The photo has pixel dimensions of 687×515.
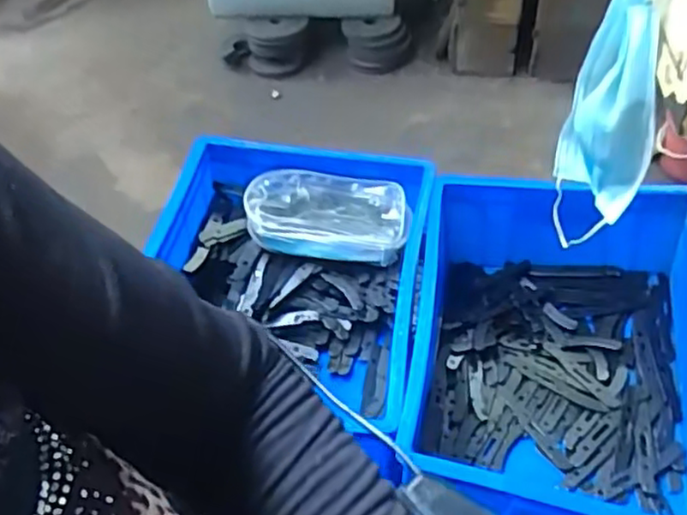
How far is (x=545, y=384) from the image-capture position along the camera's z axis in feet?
2.406

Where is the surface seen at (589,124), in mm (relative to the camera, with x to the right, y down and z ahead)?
(180, -97, 497)

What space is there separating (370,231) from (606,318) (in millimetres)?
295

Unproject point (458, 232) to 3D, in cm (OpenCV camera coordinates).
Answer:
(14.2, -3.0, 83.4)

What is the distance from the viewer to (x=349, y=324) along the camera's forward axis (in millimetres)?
795

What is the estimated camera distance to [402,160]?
2.737 ft

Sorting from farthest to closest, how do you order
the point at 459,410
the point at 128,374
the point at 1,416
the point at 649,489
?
the point at 459,410 → the point at 649,489 → the point at 128,374 → the point at 1,416

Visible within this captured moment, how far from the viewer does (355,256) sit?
2.633 ft

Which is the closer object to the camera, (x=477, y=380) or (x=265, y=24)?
(x=477, y=380)

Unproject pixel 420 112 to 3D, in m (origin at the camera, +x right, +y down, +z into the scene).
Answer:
(0.235, -0.440, 2.091)

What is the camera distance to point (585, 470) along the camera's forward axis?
0.658m

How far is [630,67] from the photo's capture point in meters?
0.464

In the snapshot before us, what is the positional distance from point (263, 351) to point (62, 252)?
0.128 metres

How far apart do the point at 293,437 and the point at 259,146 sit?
0.579m

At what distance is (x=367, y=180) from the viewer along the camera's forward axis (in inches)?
33.05

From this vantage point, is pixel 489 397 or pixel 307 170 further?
pixel 307 170

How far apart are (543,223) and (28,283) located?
64.8 cm

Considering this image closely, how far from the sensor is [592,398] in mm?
709

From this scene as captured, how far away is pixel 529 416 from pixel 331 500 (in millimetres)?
449

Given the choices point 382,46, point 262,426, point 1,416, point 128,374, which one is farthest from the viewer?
point 382,46

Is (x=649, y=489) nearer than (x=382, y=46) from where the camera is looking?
Yes

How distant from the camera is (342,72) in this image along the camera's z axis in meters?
2.213

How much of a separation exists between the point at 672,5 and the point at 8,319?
419 mm
